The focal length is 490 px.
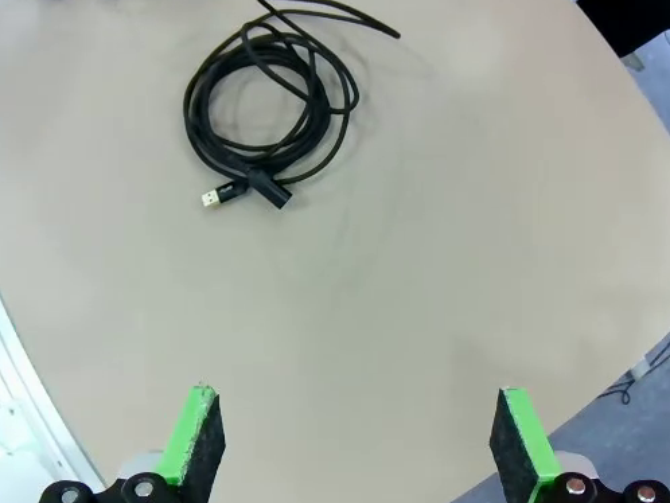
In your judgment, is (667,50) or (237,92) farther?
(667,50)

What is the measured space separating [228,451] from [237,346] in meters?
0.09

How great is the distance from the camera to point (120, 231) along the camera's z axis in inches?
14.86

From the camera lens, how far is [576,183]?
37.3cm

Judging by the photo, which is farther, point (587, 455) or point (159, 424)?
point (587, 455)

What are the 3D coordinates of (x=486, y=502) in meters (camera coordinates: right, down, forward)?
(0.432, 0.709, 1.220)

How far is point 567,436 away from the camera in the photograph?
1.21 metres

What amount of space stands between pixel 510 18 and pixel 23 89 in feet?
1.51

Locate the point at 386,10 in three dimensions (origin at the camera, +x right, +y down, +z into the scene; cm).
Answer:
(4.4, -21.0, 38.9)

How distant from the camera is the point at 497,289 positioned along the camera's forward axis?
368 millimetres

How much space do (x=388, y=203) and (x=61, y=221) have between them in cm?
27.8

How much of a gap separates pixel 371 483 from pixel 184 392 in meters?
0.17

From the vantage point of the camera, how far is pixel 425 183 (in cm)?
37.6

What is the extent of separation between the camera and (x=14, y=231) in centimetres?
38.0

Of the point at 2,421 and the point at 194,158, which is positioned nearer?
the point at 194,158

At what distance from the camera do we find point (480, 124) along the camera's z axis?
1.243 feet

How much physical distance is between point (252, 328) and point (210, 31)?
25.8 centimetres

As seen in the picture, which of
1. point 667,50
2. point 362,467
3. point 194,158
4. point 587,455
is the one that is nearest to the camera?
point 362,467

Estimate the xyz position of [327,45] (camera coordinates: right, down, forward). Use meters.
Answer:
(-0.006, -0.174, 0.388)

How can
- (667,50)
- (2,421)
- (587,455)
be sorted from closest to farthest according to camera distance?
(2,421) < (587,455) < (667,50)

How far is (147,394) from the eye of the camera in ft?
1.20

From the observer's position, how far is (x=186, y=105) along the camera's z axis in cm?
37.6

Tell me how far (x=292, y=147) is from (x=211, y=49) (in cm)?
12.2
